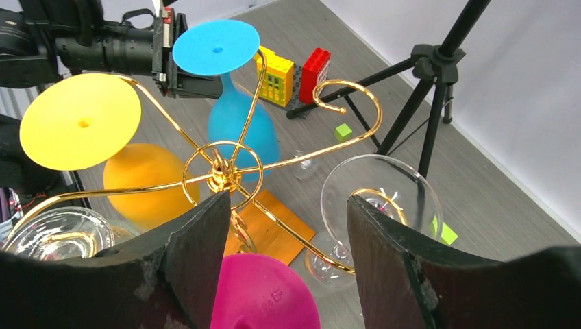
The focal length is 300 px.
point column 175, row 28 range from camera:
374 mm
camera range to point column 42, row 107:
198 mm
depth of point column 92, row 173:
548 mm
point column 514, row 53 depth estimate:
507 mm
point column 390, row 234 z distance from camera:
92 mm
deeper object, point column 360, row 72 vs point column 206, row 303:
point column 360, row 72
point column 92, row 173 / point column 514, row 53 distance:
787 mm
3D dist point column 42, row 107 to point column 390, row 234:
234 mm
